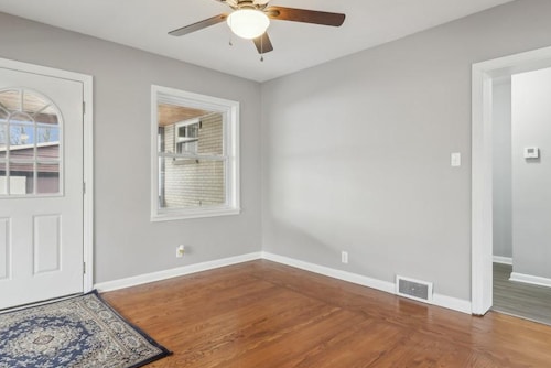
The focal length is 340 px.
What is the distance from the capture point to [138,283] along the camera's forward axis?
12.0ft

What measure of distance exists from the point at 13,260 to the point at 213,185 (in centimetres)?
218

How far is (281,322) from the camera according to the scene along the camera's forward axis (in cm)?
268

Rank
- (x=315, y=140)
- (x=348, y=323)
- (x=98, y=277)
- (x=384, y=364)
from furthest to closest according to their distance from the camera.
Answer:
(x=315, y=140) → (x=98, y=277) → (x=348, y=323) → (x=384, y=364)

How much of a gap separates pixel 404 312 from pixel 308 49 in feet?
8.89

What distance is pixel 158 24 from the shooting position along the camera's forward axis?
120 inches

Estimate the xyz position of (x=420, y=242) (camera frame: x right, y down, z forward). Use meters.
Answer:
(1.37, 0.55, 3.13)

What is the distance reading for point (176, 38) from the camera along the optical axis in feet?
10.9

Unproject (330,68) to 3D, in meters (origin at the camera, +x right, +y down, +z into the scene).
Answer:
(0.64, -1.34, 3.90)

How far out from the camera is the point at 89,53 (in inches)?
132

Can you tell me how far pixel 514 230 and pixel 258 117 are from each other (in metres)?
3.47

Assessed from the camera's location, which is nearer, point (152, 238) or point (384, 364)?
point (384, 364)

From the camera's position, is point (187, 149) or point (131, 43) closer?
point (131, 43)

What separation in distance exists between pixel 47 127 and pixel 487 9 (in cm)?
391

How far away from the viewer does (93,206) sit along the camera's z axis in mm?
3373

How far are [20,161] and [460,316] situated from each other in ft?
12.9

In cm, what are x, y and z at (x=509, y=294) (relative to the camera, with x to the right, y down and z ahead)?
(229, 108, 322)

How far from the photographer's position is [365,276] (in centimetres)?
357

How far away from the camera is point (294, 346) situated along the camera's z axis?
230 centimetres

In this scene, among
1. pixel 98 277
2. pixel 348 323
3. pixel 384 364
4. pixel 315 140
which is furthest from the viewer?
pixel 315 140

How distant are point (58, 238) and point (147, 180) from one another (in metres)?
0.96

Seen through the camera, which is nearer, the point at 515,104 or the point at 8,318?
the point at 8,318

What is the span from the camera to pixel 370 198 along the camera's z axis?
3523mm
